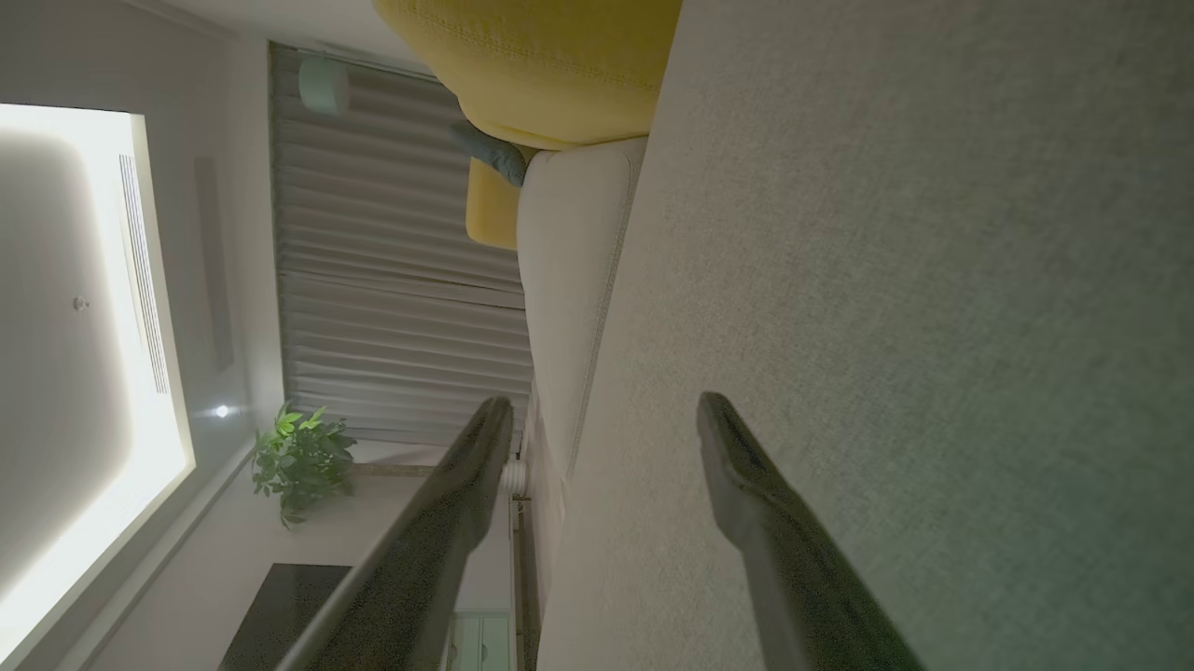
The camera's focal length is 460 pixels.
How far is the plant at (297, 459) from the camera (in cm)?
315.7
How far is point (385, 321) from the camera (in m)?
3.789
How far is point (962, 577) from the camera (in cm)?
10.8
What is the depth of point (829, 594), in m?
0.062
